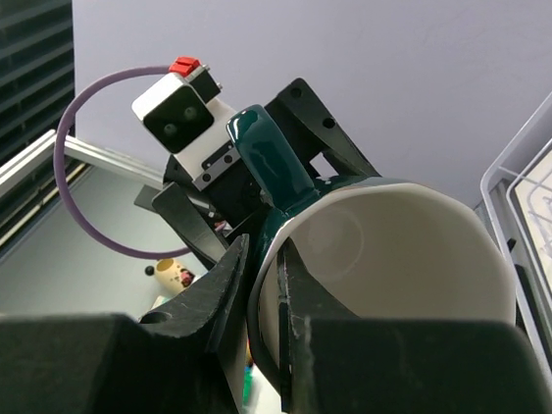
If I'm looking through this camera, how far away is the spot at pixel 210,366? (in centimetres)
6.8cm
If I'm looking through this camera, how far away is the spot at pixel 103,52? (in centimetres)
74.9cm
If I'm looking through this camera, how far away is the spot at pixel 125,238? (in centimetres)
336.1cm
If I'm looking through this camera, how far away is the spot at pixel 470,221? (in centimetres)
13.5cm
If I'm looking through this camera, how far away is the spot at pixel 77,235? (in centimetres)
334.7cm
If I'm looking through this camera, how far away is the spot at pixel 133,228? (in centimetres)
343.3cm
